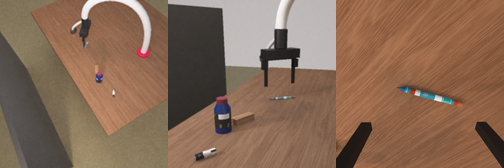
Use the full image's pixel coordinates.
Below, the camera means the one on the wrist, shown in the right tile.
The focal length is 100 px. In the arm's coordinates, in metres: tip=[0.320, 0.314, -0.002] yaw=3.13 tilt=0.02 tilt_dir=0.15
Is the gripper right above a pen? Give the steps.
Pen: pixel (431, 96)
Spot straight below the gripper: (421, 96)
Error right in the image ≈ 0.015 m
Error up in the image ≈ 0.006 m
Image right, in the arm's axes = (cos(yaw), sin(yaw)) = (cos(3.13), sin(3.13)) = (-1.000, 0.012)
Image up, in the arm's axes = (-sin(yaw), cos(yaw)) = (-0.012, -1.000)
Move = error right · image right + error up · image up = 0.015 · (-1.000, 0.012) + 0.006 · (-0.012, -1.000) = (-0.015, -0.006) m
Target = tip + move = (0.320, 0.314) + (-0.015, -0.006) = (0.305, 0.308) m
Length of the move = √((-0.015)² + (-0.006)²) = 0.016 m
Lined up (within 0.02 m)? 0.016 < 0.02, so yes
